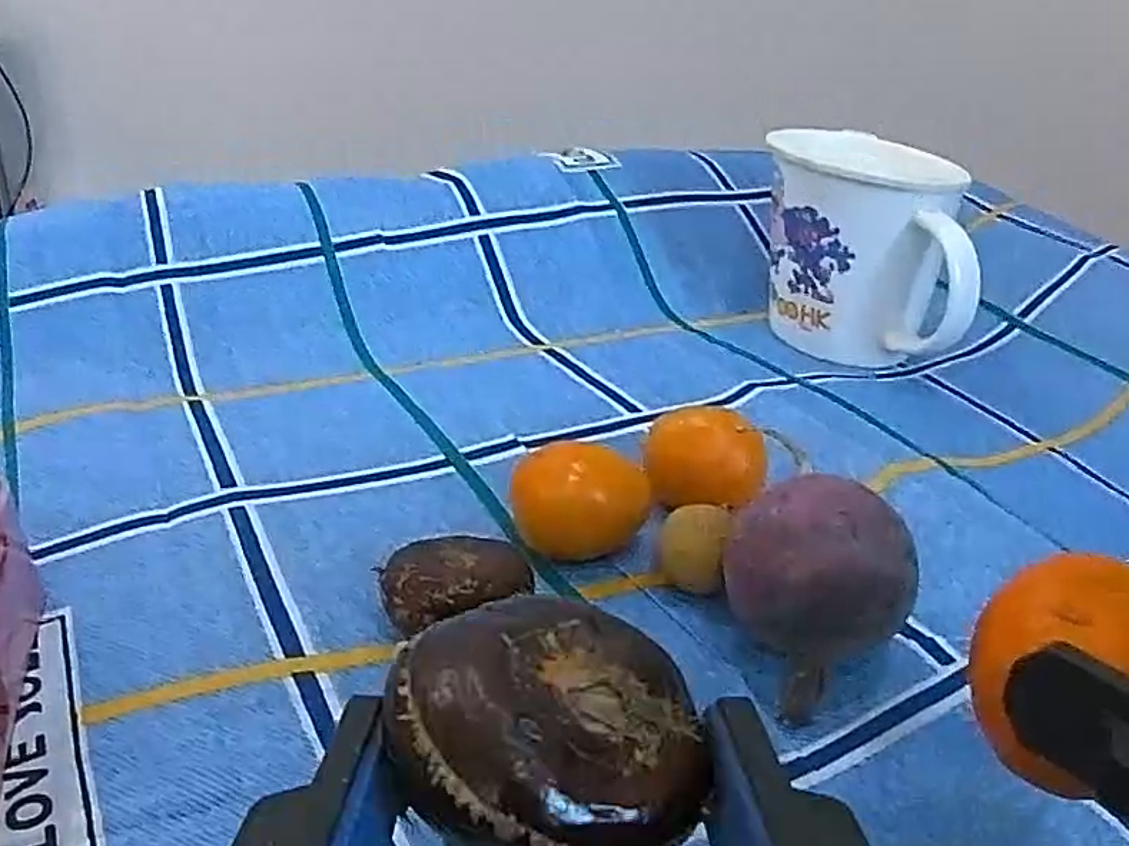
Input: Could you check if the purple fruit located at 816,557 is to the left or right of the blue checked cloth located at 219,473 in this image?
(a) right
(b) left
Output: a
Input: Does the purple fruit located at 816,557 measure under 3cm across?
(a) Yes
(b) No
Output: b
